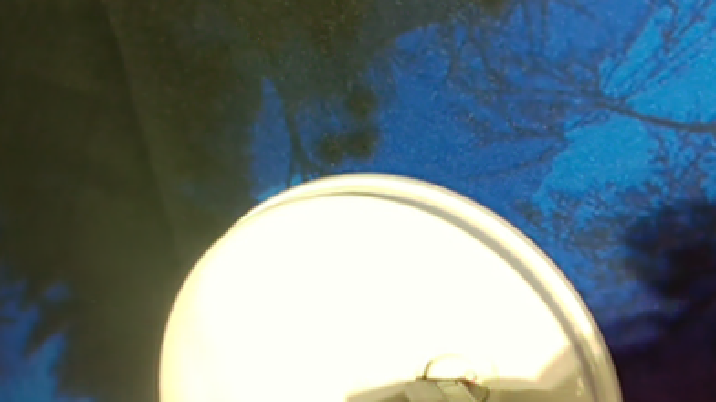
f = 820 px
Q1. Given pixel (194, 214) and pixel (647, 126), return the one farther from the camera.
A: pixel (194, 214) B: pixel (647, 126)
A1. A

Q2. What depth does the camera see pixel (218, 150) at?
A: 1198 mm B: 129 mm C: 571 mm D: 272 mm
A2. D

Q3. Is pixel (274, 391) out past 500 mm from the camera?
A: No B: Yes
A3. A

